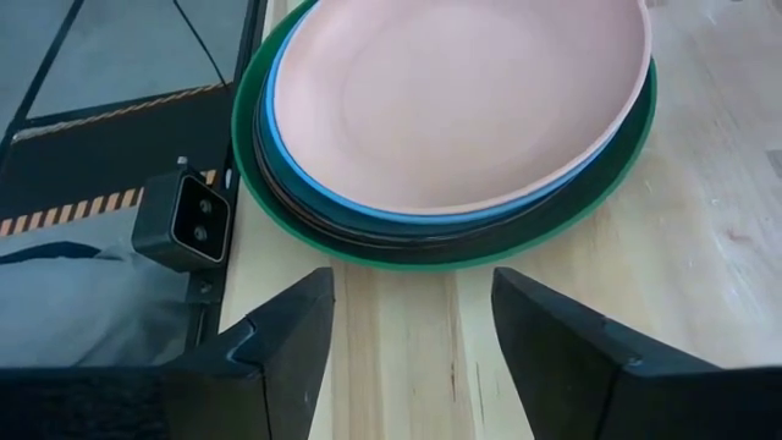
The gap from the gripper tips to the large green plate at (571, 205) is around 4.1 inches.
